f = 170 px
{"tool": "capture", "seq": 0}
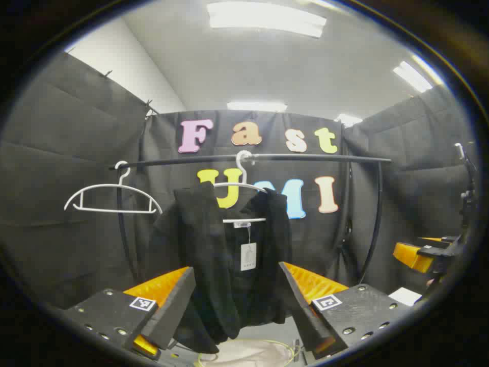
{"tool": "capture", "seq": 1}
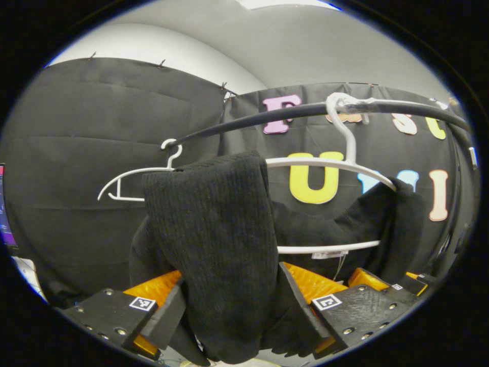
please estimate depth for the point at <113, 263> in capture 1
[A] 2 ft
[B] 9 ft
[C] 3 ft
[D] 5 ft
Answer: [A]
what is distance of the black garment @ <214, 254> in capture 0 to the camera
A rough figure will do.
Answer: 1 ft
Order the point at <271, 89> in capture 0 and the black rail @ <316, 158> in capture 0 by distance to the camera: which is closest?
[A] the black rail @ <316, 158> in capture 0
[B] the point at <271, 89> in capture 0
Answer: [A]
